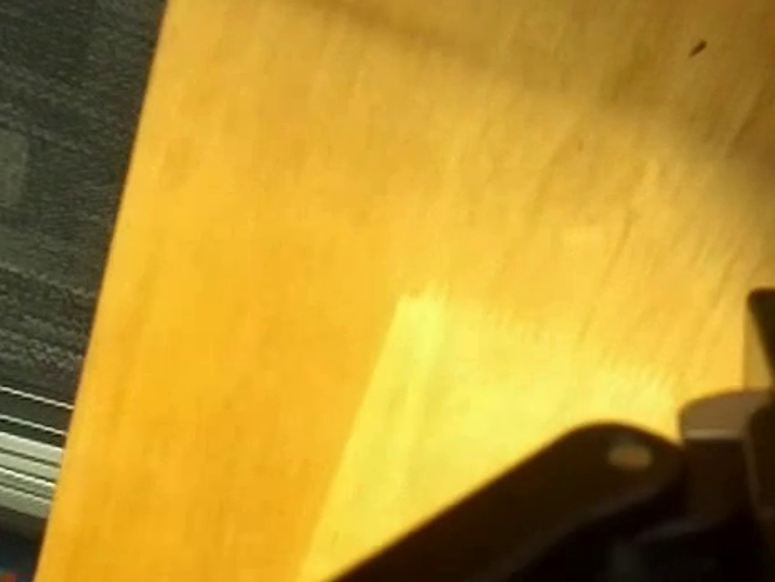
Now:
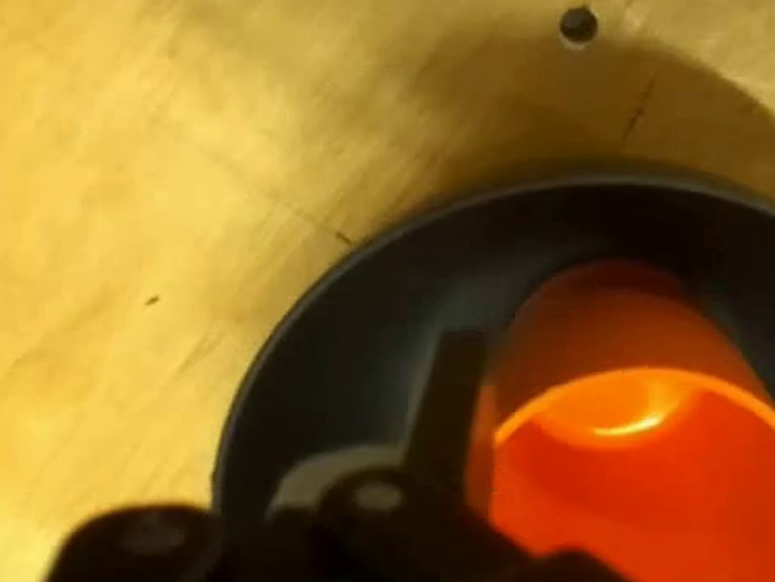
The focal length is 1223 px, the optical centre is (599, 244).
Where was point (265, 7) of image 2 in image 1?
out of view
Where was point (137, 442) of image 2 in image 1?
[701, 236]
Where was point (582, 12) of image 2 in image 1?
out of view
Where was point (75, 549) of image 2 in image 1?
on the gripper
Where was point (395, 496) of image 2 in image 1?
on the gripper
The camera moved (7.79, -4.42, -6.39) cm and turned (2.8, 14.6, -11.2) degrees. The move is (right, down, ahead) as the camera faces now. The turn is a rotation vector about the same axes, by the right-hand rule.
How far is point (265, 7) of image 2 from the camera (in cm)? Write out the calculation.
In image 1: out of view, so can't triangulate
Estimated depth: about 28.8 cm
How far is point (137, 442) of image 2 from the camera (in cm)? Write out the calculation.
In image 1: (701, 236)
Lens distortion: small
With the camera's turn undone = (701, 236) rotated by (-2.8, -14.6, 11.2) degrees = (383, 285)
Disparity in x = 383 - 137 = 246 px
Pixels from centre = 383 - 599 = -216 px
Depth = (focal length * move right - pixels from centre * move ahead) / disparity = (1223 * 7.79 - (-216) * (-6.39)) / 246 = (9527.17 - 1380.24) / 246 = 8146.93 / 246 = 33.1 cm
